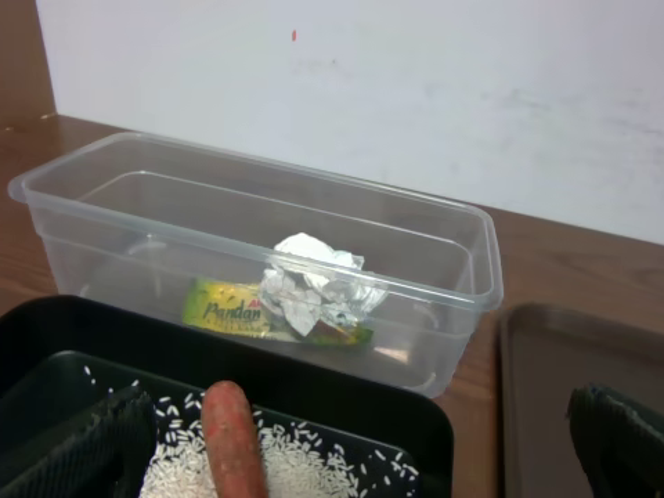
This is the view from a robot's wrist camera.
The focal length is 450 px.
[request] How far does the TCP still need to travel forward to reach the level of the shallow black tray at <11, 385>? A rough figure will do.
[reply] 14 cm
[request] The shallow black tray at <11, 385> is to the right of the end effector, true?
[reply] no
